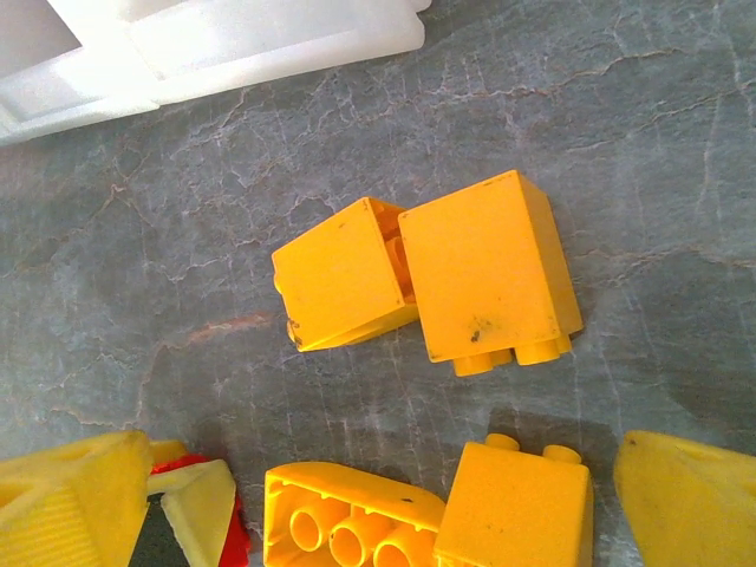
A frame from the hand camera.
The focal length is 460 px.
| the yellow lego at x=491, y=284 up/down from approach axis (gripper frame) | 1.0 inches up |
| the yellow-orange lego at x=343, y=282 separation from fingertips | 1.9 inches |
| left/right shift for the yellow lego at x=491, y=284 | 1.0 inches right |
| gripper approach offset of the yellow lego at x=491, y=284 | 1.0 inches |
